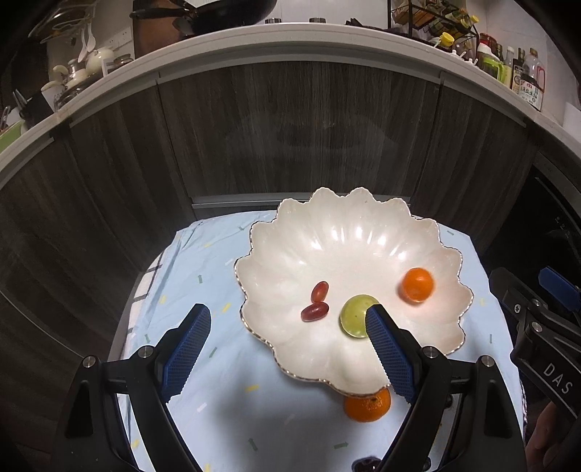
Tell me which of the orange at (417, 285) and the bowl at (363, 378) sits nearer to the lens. the bowl
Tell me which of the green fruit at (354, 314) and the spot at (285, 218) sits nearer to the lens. the green fruit at (354, 314)
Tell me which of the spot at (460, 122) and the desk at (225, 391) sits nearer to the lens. the desk at (225, 391)
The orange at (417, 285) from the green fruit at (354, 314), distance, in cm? 9.6 centimetres
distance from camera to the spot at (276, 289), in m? 0.278 metres
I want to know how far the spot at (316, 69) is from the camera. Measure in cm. 31.4 centimetres
